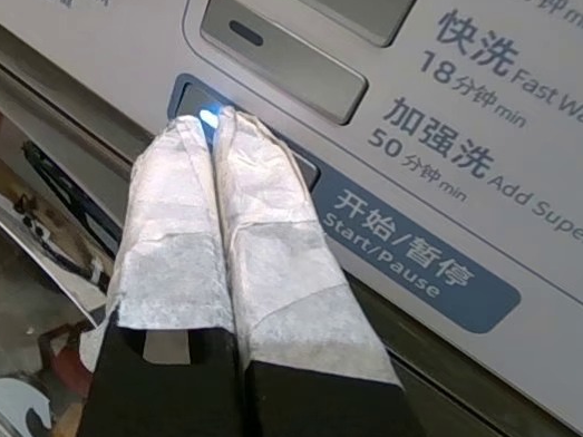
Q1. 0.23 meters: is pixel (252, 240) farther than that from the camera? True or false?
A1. False.

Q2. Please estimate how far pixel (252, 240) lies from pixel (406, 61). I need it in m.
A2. 0.036

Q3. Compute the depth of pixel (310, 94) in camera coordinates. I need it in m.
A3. 0.123

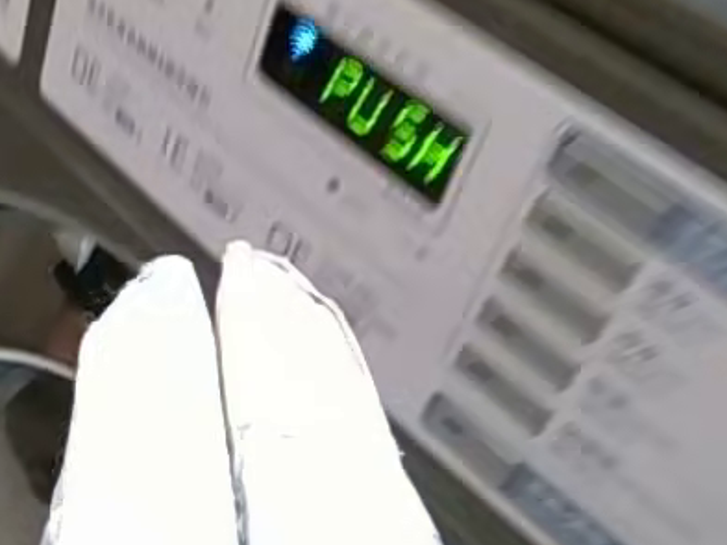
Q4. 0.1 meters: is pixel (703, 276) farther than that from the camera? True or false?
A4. True.

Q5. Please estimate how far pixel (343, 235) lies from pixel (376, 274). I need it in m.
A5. 0.014

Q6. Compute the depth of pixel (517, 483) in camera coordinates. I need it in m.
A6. 0.325

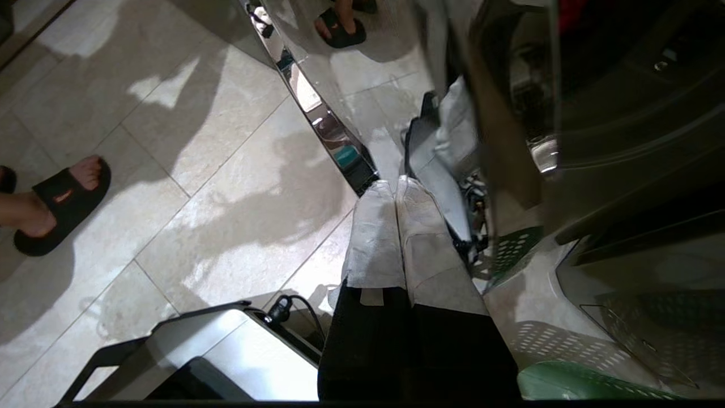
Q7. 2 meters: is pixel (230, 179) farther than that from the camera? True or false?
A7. False.

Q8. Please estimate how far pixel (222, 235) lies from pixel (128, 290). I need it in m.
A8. 0.301

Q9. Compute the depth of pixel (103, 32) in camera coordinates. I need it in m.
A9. 1.352

